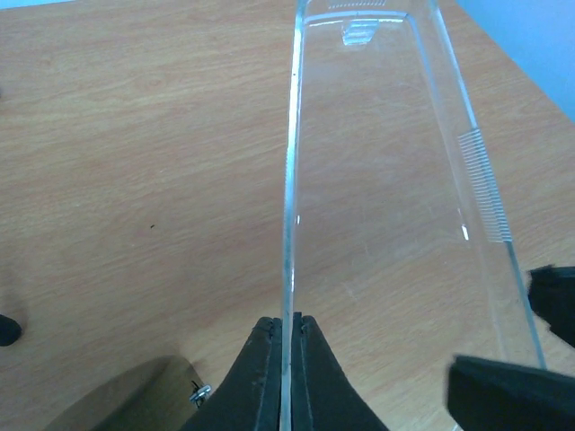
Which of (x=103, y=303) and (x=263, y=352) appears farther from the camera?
(x=103, y=303)

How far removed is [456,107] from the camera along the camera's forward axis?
445 mm

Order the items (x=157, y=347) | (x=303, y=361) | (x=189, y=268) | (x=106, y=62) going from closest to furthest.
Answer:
1. (x=303, y=361)
2. (x=157, y=347)
3. (x=189, y=268)
4. (x=106, y=62)

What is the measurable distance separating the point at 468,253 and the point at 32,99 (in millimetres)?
491

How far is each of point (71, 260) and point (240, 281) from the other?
0.148 metres

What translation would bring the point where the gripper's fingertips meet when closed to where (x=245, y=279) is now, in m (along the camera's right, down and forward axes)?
(-0.036, 0.026, 0.221)

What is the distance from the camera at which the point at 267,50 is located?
0.461m

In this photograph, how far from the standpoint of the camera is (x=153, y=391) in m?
0.267

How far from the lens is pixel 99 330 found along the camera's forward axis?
282mm

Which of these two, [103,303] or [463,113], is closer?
[103,303]

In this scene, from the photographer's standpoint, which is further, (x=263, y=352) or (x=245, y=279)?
(x=245, y=279)

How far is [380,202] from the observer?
0.368 meters

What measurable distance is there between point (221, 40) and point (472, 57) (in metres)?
0.361

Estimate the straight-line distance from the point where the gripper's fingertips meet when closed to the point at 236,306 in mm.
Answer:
219

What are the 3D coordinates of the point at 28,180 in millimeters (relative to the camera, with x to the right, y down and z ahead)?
(-247, -31, 335)

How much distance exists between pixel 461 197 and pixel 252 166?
0.757 ft

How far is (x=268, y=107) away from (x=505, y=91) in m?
0.335

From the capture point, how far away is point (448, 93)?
453 mm

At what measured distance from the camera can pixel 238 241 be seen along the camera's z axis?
0.333 meters

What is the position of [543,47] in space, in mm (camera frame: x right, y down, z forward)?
(378, -242, 509)

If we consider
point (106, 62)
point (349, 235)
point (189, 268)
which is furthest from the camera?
point (106, 62)

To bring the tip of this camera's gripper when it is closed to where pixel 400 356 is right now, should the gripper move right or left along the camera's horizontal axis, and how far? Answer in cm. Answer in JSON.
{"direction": "right", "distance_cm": 9.9}

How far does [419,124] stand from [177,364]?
0.365m

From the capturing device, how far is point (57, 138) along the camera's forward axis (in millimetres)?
361

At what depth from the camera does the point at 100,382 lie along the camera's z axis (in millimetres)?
265

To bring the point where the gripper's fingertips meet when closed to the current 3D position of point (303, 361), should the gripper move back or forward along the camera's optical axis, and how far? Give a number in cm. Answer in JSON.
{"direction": "back", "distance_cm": 2.7}

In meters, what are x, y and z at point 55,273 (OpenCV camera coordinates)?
(-0.197, 0.052, 0.299)
